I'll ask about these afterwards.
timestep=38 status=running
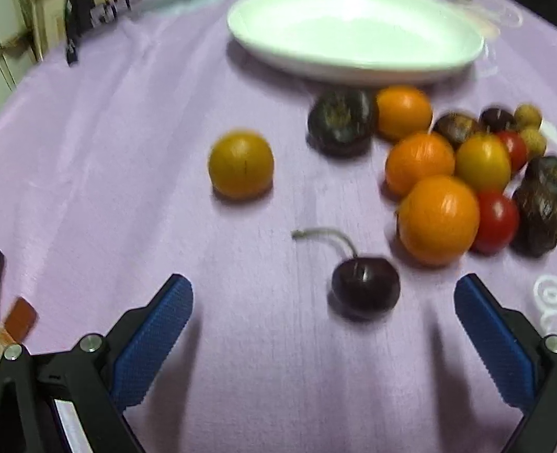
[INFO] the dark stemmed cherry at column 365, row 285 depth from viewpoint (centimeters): 11.9
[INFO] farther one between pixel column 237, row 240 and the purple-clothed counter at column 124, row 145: purple-clothed counter at column 124, row 145
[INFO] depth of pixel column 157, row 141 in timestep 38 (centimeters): 21.4
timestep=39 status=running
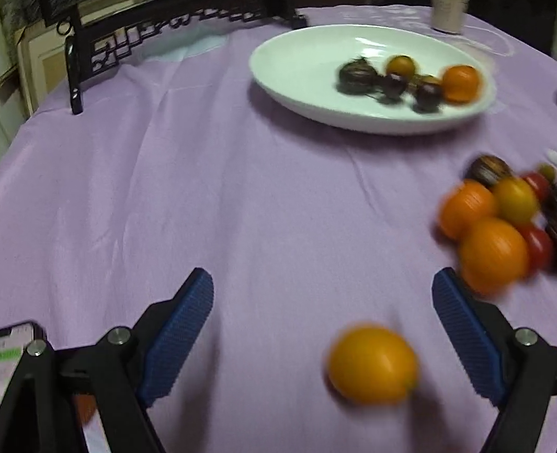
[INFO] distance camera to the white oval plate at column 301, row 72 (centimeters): 32.7
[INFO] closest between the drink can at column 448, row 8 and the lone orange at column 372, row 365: lone orange
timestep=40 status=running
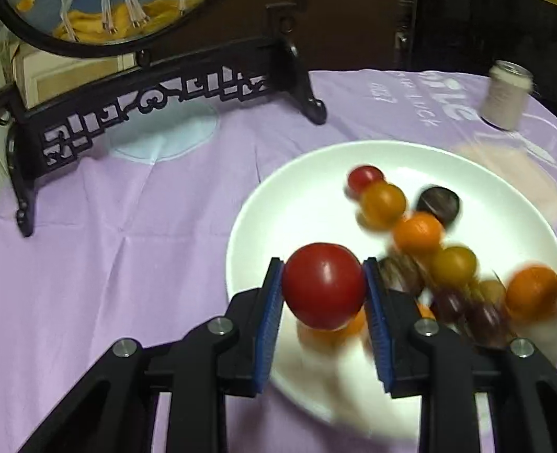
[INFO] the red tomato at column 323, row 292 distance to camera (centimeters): 10.5
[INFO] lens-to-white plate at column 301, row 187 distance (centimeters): 26.4
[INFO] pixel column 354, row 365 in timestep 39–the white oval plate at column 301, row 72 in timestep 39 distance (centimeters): 30.8
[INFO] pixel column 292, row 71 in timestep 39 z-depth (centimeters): 32.4
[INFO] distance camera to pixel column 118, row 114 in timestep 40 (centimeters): 32.2
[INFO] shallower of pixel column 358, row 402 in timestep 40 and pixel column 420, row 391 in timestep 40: pixel column 420, row 391 in timestep 40
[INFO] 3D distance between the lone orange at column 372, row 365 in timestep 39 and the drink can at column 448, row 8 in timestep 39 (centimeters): 58.0
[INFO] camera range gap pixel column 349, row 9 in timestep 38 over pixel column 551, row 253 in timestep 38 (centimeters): 18.6
